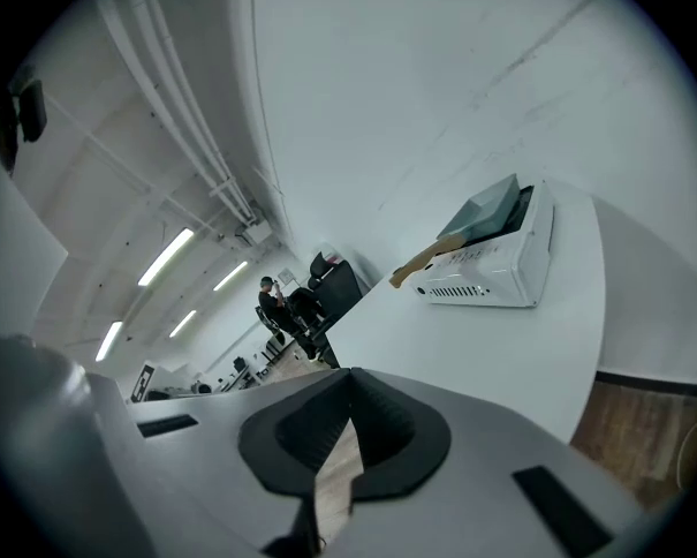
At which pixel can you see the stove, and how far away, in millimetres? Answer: 494,266, 196mm
